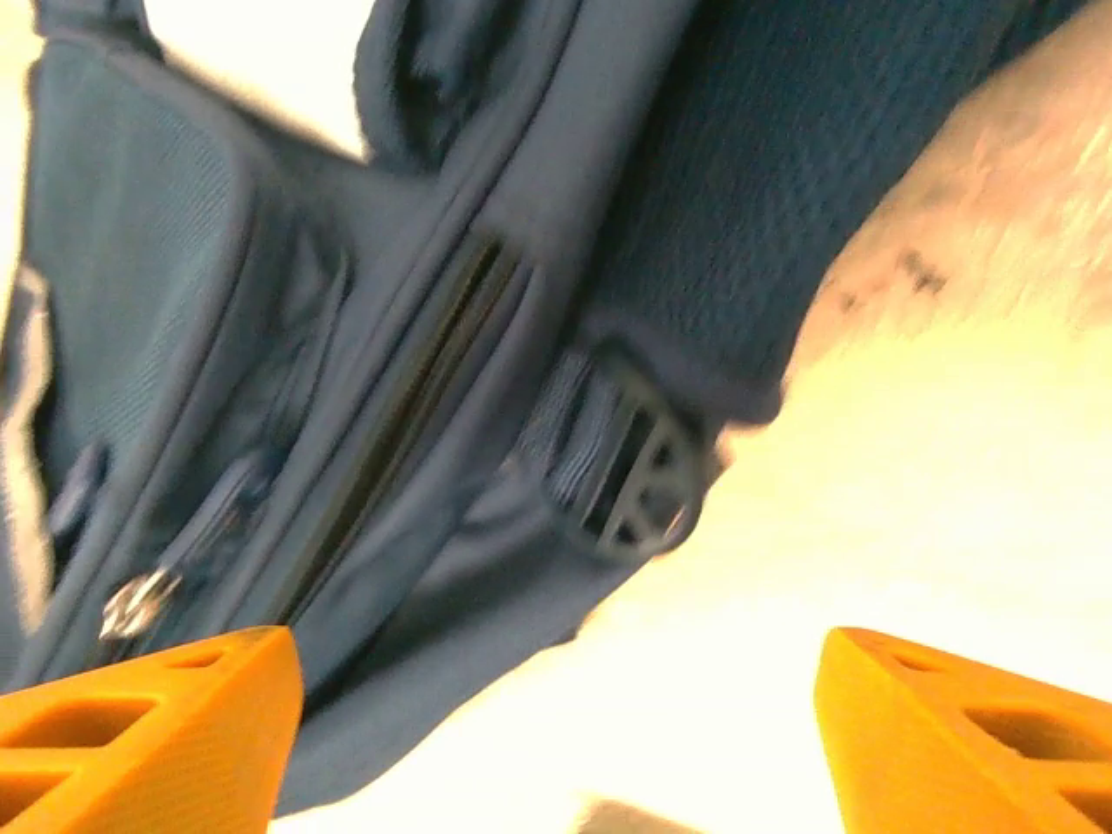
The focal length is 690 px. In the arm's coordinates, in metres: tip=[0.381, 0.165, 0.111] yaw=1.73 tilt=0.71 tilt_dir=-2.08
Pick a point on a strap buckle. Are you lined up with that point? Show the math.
Strap buckle: at (631, 482)
Where the gripper would land if it went straight down: (776, 527)
Offset right in the picture ≈ -0.003 m
Offset up in the picture ≈ 0.021 m
Picture right, in the arm's axes = (cos(yaw), sin(yaw)) = (cos(1.73), sin(1.73)) = (-0.159, 0.987)
Picture up, in the arm's axes = (-sin(yaw), cos(yaw)) = (-0.987, -0.159)
Move = offset right × picture right + offset up × picture up = -0.003 × (-0.159, 0.987) + 0.021 × (-0.987, -0.159) = (-0.020, -0.006) m
Target = tip + move = (0.381, 0.165) + (-0.020, -0.006) = (0.361, 0.159) m
Length of the move = √((-0.020)² + (-0.006)²) = 0.021 m
Lined up (within 0.02 m)? 0.021 ≥ 0.02, so no
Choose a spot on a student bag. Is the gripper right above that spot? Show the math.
Student bag: at (435, 261)
Where the gripper would land if it went straight down: (776, 527)
Offset right in the picture ≈ -0.034 m
Offset up in the picture ≈ 0.059 m
Picture right, in the arm's axes = (cos(yaw), sin(yaw)) = (cos(1.73), sin(1.73)) = (-0.159, 0.987)
Picture up, in the arm's axes = (-sin(yaw), cos(yaw)) = (-0.987, -0.159)
Move = offset right × picture right + offset up × picture up = -0.034 × (-0.159, 0.987) + 0.059 × (-0.987, -0.159) = (-0.053, -0.043) m
Target = tip + move = (0.381, 0.165) + (-0.053, -0.043) = (0.328, 0.122) m
Length of the move = √((-0.053)² + (-0.043)²) = 0.068 m
Lined up (within 0.02 m)? 0.068 ≥ 0.02, so no
